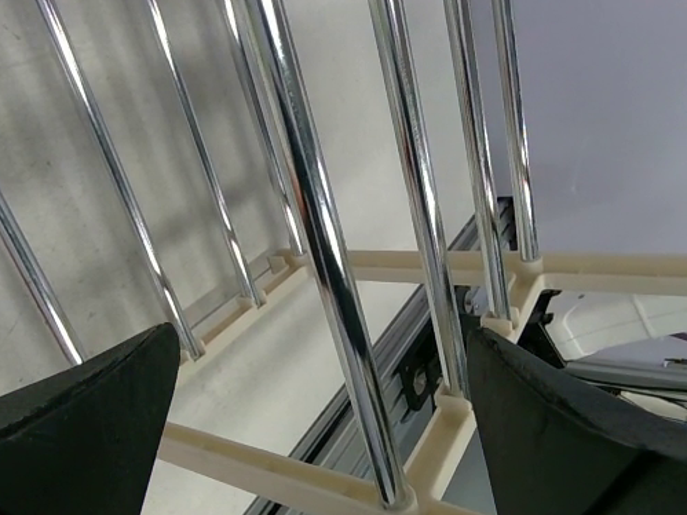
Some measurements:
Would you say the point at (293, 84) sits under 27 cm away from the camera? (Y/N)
Y.
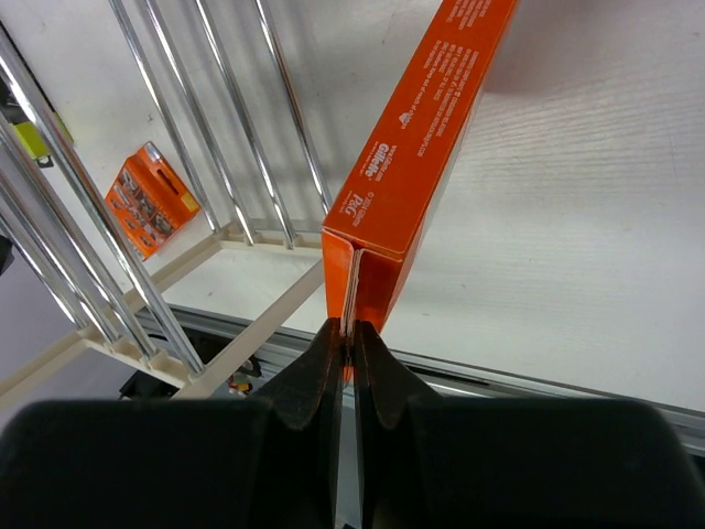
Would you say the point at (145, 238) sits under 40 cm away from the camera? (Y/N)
N.
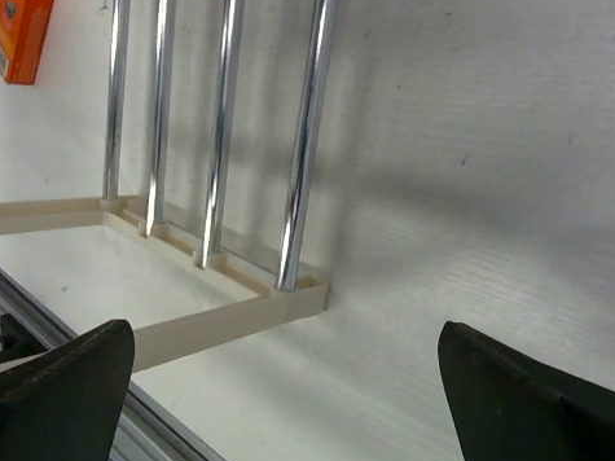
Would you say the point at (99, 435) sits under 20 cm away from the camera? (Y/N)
Y.
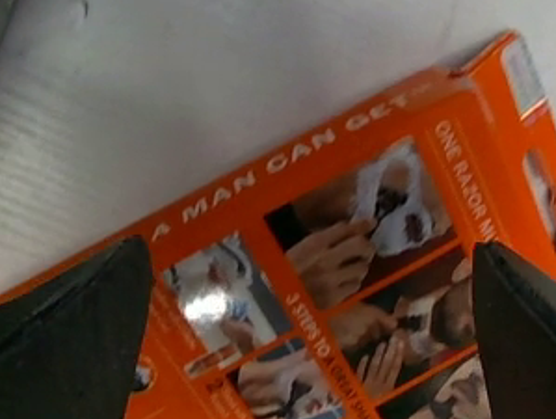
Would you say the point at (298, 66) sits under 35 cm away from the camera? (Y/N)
Y.
